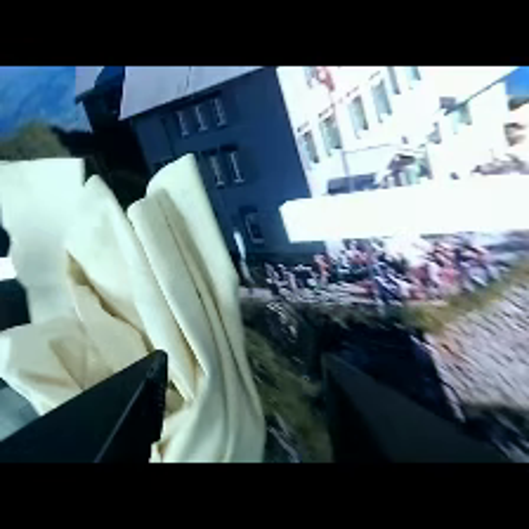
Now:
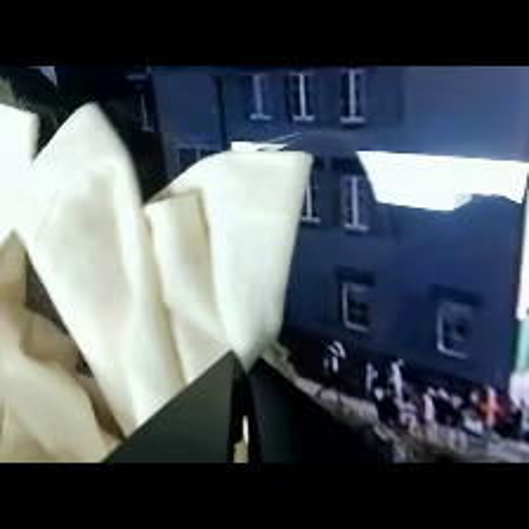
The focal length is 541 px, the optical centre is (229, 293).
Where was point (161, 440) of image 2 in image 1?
on the gripper
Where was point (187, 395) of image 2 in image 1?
on the gripper
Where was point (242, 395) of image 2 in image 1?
on the gripper
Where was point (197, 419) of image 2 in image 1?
on the gripper
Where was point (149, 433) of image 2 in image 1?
on the gripper
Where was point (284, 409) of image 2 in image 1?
on the gripper
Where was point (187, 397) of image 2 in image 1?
on the gripper
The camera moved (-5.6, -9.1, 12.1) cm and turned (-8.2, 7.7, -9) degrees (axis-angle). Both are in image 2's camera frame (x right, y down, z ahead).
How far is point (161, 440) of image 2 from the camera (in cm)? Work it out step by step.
In image 1: it moves with the camera, so can't triangulate
Depth ≈ 10.8 cm
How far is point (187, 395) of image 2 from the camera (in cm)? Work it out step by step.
In image 1: it moves with the camera, so can't triangulate
Depth ≈ 12.8 cm
